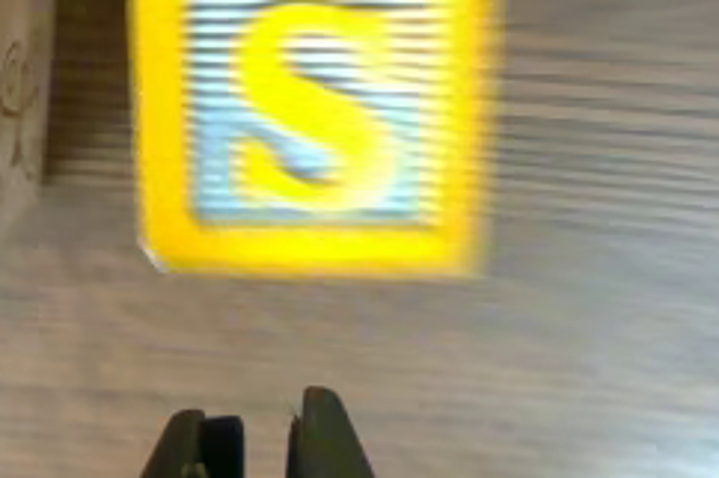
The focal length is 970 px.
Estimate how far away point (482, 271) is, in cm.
12.1
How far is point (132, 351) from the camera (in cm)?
12.7
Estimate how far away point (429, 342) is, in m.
0.123
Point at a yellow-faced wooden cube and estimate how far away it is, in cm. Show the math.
Location: (310, 43)
Endpoints: (138, 106), (488, 106)
Size in the image = 488 - 138 = 350 px
Physical size ≈ 3.1 cm
Distance from the camera = focal length × physical size / size in the image = 970 × 3.1 / 350 = 8.6 cm
